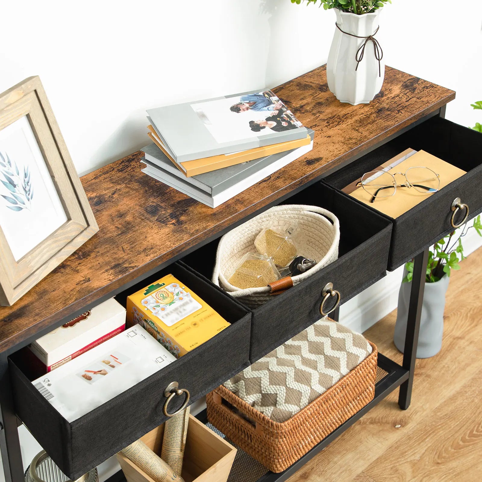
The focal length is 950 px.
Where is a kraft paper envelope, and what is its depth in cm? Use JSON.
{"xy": [411, 194], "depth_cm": 169.1}
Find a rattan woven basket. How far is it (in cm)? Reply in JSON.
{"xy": [297, 427], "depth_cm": 176.5}
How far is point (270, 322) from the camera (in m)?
1.46
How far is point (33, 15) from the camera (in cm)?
142.7
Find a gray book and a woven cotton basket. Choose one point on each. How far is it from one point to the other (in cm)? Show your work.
Gray book: pixel (225, 173), depth ≈ 148.7 cm
Woven cotton basket: pixel (308, 247), depth ≈ 167.8 cm
Offset in the image plane ≈ 18.3 cm
Depth offset = 167.8 - 148.7 = 19.1 cm
Distance = √(offset in the image plane² + depth offset²) = √(18.3² + 19.1²) = 26.5 cm
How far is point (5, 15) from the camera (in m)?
1.40
